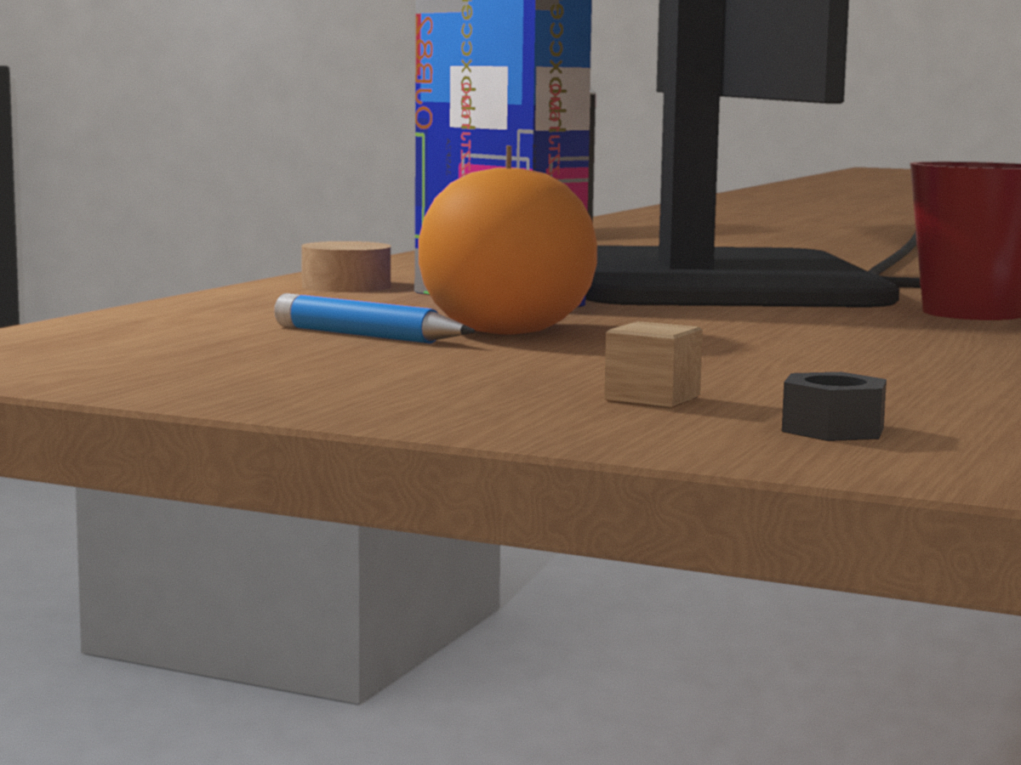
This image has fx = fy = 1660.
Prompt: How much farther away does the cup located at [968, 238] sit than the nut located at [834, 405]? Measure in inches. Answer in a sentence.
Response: The depth of the cup located at [968, 238] exceeds that of the nut located at [834, 405] by 10.9 in.

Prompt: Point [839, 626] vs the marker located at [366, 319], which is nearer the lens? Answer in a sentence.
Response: Between point [839, 626] and the marker located at [366, 319], the one that comes first in depth is the marker located at [366, 319].

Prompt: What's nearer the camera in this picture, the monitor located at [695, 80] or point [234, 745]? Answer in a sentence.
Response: Looking at the monitor located at [695, 80] and point [234, 745], what sits nearer the lens is the monitor located at [695, 80].

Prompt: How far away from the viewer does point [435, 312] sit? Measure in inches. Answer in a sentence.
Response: Point [435, 312] is at a depth of 28.5 in.

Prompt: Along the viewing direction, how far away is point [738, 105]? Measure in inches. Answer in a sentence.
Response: The depth at point [738, 105] is 140.7 in.

